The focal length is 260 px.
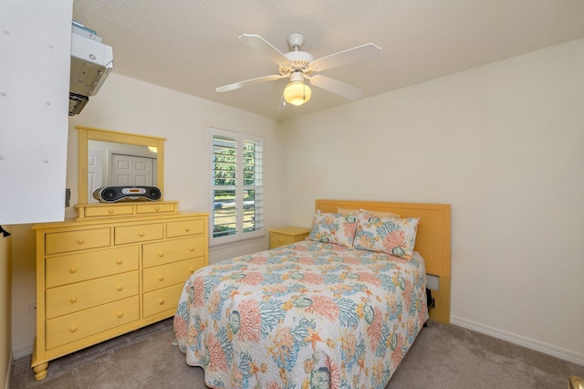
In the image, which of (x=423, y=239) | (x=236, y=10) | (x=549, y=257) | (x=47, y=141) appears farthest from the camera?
(x=423, y=239)

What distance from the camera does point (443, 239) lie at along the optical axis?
2551mm

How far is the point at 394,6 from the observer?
1.60 meters

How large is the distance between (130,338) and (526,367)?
10.5 ft

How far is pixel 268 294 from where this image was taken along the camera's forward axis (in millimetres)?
1515

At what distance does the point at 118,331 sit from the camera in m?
2.15

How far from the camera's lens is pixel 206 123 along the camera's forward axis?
3.23 m

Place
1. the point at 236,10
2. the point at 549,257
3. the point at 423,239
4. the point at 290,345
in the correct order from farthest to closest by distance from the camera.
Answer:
the point at 423,239, the point at 549,257, the point at 236,10, the point at 290,345

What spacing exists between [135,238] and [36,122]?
5.74 ft

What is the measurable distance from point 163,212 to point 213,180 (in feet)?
2.73

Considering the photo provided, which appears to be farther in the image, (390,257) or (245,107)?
(245,107)

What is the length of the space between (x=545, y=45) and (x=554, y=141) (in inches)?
30.4

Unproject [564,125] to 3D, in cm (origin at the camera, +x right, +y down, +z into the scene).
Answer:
(213, -54, 200)

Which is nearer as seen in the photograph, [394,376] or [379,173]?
[394,376]

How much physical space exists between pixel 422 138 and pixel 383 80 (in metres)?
0.73

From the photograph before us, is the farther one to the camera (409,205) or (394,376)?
(409,205)

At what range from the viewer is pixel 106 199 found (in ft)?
7.50

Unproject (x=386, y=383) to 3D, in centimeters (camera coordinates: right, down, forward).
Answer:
(59, 118, 161)

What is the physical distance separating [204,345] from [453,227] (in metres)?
2.43

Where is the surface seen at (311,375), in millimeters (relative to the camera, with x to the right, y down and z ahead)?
(88, 815, 1150)

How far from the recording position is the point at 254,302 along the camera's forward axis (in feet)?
4.71

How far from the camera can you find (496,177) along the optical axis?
7.52 ft

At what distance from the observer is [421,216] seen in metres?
2.70
